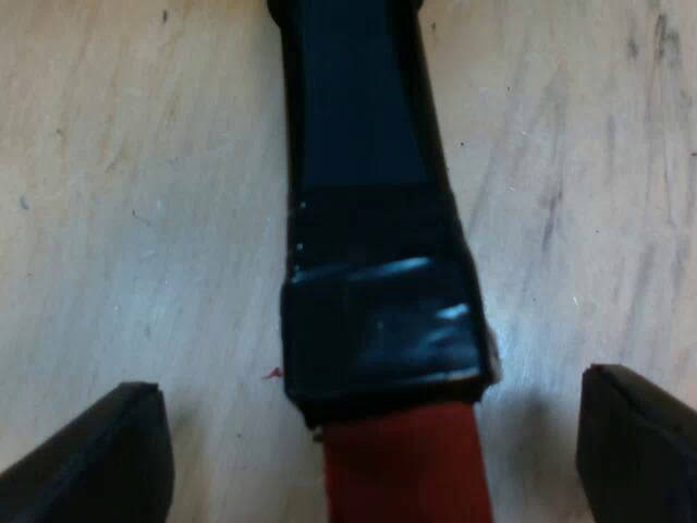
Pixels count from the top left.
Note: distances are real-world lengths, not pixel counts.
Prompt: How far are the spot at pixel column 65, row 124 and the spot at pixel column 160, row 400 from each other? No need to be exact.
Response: 0.10 m

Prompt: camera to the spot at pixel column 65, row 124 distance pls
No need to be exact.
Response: It's about 0.18 m away.

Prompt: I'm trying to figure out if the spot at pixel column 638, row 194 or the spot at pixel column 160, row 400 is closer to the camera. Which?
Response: That's the spot at pixel column 160, row 400.

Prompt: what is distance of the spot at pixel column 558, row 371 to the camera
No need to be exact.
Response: Roughly 0.16 m.

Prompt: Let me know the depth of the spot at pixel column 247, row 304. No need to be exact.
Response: Somewhere near 0.17 m.

